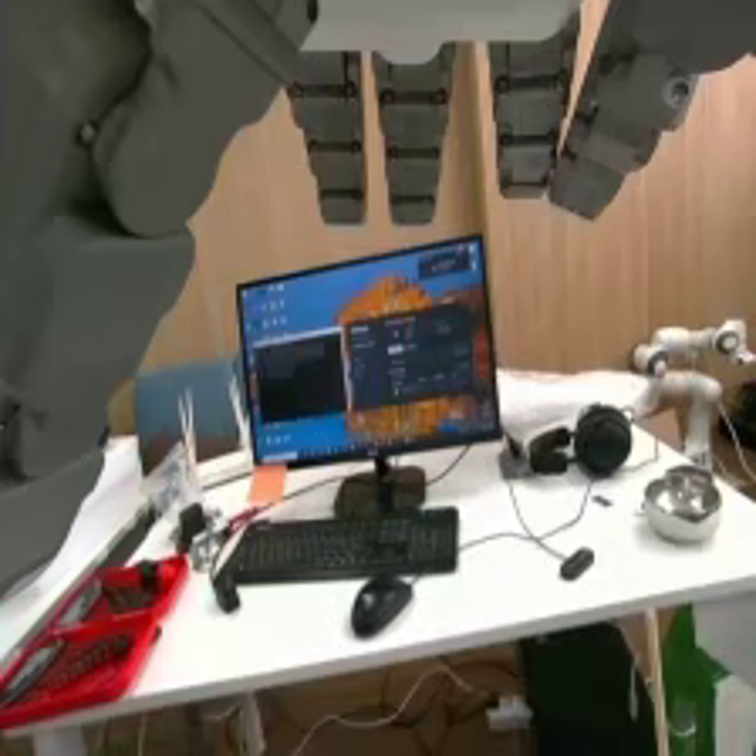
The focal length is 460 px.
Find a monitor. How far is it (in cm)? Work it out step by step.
Location: (383, 356)
Edges: (244, 369), (492, 339)
Apparent span = √((492 - 244)² + (369 - 339)²) = 250 px
True span ≈ 54.1 cm
Depth = focal length · true span / apparent span = 460 · 54.1 / 250 = 99.5 cm
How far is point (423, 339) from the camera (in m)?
0.969
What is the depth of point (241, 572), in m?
0.848
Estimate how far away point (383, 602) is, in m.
0.680
